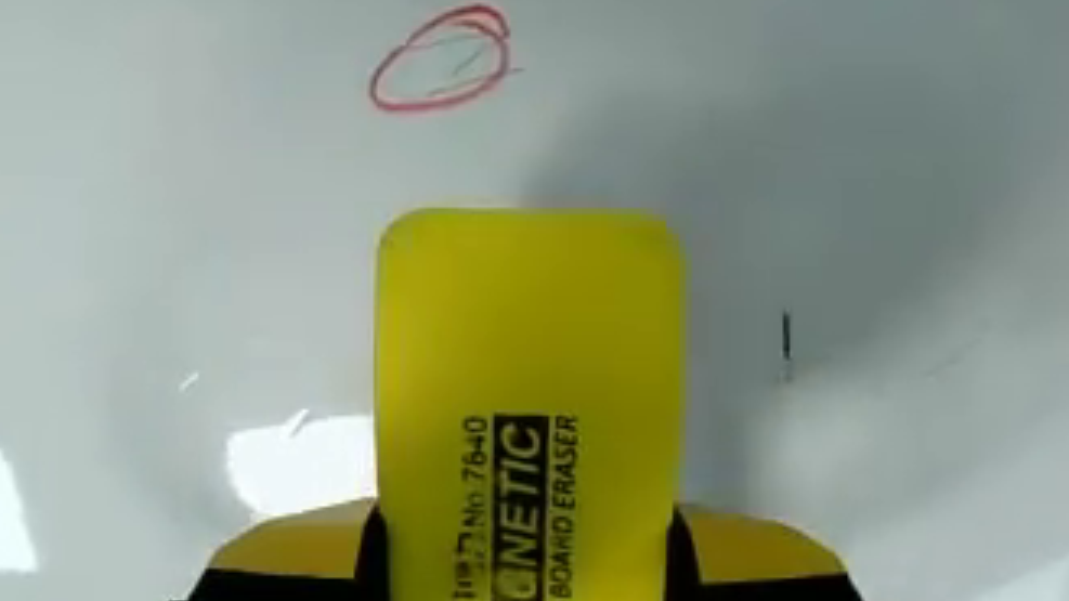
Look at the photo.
Operator: A helper must lay a rope straight from the camera to one object. Which requires the longest rope, the red scribble at (x=479, y=24) or the yellow eraser at (x=528, y=329)?
[A] the yellow eraser
[B] the red scribble
Robot: B
Operator: If you moved straight from the lens to each object at the same pace, which trip, to the yellow eraser at (x=528, y=329) or the red scribble at (x=479, y=24), would be quicker?
[A] the yellow eraser
[B] the red scribble
Robot: A
